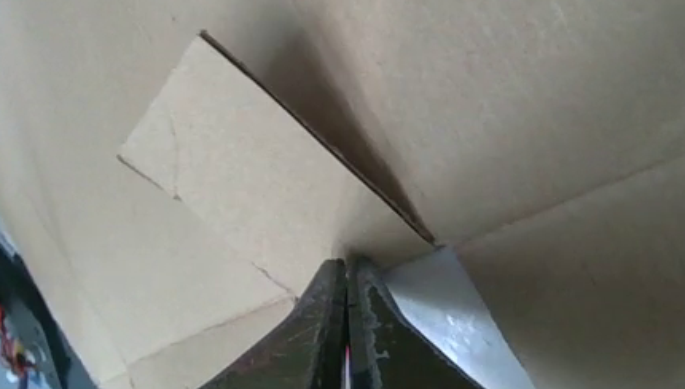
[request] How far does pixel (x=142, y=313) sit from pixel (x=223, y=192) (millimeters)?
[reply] 139 mm
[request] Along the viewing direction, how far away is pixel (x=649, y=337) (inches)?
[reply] 4.0 in
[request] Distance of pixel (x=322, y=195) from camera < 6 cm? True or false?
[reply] false
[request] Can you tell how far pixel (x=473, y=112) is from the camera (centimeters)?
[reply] 10.8 cm
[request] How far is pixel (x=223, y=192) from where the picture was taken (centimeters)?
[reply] 15.2 cm
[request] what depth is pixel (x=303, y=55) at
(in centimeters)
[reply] 13.3 cm
